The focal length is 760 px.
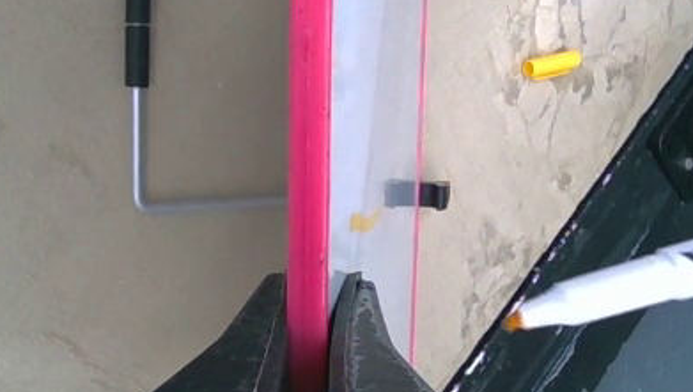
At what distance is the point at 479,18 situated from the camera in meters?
0.438

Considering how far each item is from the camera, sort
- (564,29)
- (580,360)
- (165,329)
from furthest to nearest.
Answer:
(580,360)
(564,29)
(165,329)

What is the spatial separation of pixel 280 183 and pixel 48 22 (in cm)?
13.2

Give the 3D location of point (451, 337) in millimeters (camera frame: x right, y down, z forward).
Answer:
(64, 86, 469)

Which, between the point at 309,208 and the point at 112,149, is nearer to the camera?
the point at 309,208

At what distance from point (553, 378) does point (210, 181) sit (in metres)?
0.292

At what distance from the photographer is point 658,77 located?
542mm

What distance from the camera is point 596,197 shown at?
521 millimetres

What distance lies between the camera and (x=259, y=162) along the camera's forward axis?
37.4 cm

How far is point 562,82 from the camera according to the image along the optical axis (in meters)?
0.486

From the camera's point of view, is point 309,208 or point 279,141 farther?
point 279,141

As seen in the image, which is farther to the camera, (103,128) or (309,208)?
(103,128)

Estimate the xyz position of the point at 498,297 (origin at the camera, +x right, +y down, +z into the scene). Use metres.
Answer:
(0.097, 0.064, 0.487)

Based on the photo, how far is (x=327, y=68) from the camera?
0.107 m

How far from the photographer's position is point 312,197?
11.1 cm

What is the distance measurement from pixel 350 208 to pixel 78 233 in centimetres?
22.7

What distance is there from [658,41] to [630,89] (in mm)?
44

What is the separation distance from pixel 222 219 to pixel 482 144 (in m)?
0.172

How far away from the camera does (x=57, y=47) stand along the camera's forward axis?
0.313 m

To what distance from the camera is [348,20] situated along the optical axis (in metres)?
0.120

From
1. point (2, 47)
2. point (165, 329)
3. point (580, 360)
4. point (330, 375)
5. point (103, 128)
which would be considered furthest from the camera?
point (580, 360)

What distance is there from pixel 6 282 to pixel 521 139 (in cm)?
30.4

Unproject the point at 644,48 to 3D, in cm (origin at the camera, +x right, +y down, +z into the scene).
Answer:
(21.0, -10.4, 52.8)
